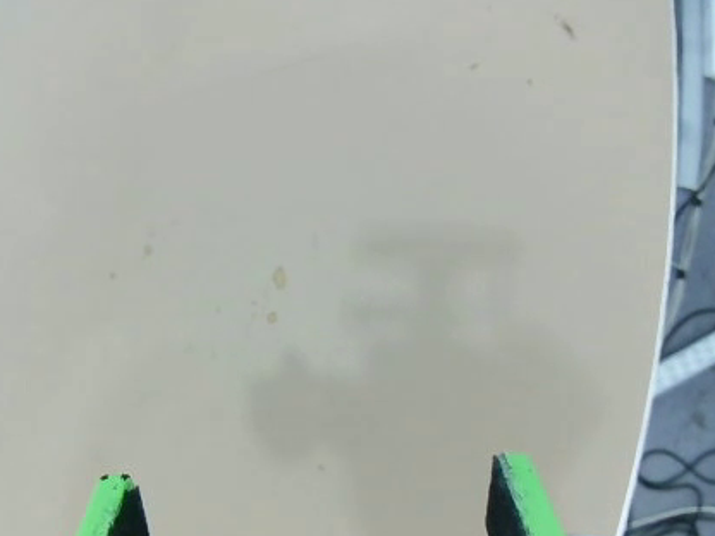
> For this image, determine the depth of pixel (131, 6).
348 mm.
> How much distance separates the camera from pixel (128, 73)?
346 mm.
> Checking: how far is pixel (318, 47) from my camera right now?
349 mm.
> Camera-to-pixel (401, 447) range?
344 mm.
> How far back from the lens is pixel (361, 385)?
344 mm.
